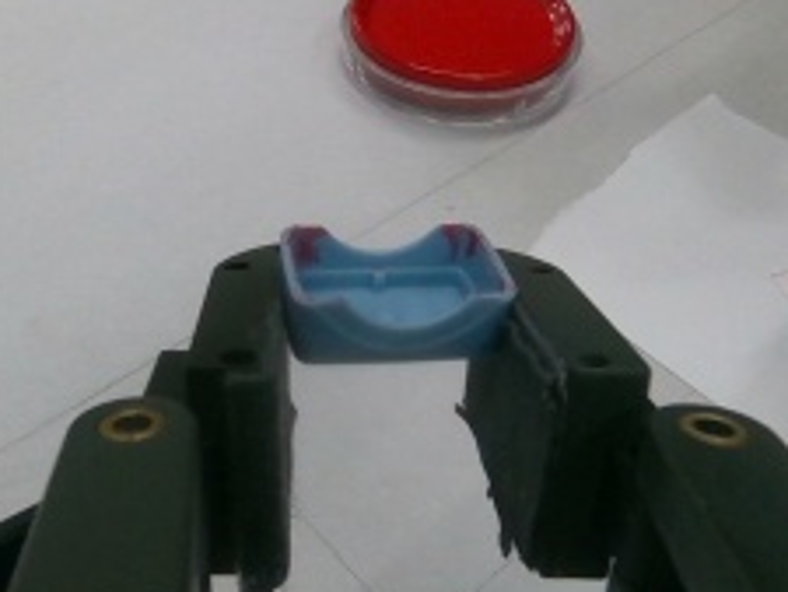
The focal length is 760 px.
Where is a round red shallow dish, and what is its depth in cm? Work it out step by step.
Pixel: (460, 26)
Endpoints: (348, 29), (579, 29)
Size in pixels = 579 - 348 = 231 px
Physical size ≈ 7.7 cm
Distance from the camera = focal length * physical size / size in pixels = 760 * 7.7 / 231 = 25.3 cm
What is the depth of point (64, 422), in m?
0.176
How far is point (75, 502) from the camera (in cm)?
6.5
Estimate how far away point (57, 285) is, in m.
0.200
